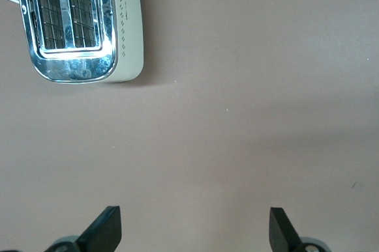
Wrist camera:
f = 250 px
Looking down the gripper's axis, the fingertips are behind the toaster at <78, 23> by 298 mm.
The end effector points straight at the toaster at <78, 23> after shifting 223 mm left and 220 mm up.
